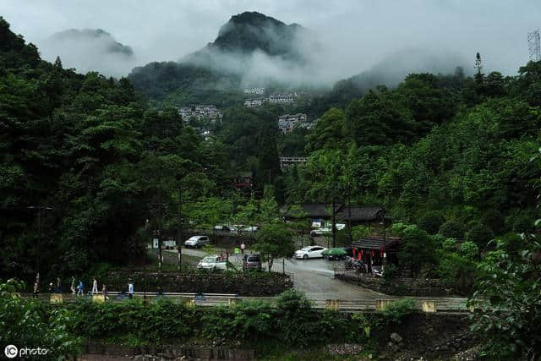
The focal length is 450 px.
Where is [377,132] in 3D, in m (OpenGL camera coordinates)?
(11.95, 5.38, -49.78)

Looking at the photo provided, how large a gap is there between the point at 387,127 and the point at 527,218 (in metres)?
25.7

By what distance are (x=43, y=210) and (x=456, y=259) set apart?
1001 inches

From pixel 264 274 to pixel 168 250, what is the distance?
14.3 m

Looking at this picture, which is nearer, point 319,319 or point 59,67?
point 319,319

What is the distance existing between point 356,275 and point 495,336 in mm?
22840

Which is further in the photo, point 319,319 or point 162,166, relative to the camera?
point 162,166

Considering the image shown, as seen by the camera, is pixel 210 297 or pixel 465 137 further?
pixel 465 137

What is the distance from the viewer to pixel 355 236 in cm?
3616

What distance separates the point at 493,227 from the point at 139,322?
21.8 m

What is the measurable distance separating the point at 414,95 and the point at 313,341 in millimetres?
42974

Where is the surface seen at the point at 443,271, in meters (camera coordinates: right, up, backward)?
(9.57, -5.05, -24.67)

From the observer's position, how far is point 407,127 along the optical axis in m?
50.9

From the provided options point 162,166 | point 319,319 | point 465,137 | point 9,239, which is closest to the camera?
point 319,319

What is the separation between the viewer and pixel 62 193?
3019cm

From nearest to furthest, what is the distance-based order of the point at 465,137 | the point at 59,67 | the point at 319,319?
the point at 319,319 < the point at 465,137 < the point at 59,67

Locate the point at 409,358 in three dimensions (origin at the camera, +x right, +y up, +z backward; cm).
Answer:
(600, -770, -1923)

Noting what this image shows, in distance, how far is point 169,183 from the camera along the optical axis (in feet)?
111

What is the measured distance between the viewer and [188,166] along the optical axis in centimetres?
5000

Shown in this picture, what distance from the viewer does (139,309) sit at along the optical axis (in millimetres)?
21969

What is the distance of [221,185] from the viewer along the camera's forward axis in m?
56.9

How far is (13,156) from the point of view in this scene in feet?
98.3

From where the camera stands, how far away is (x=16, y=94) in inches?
1300
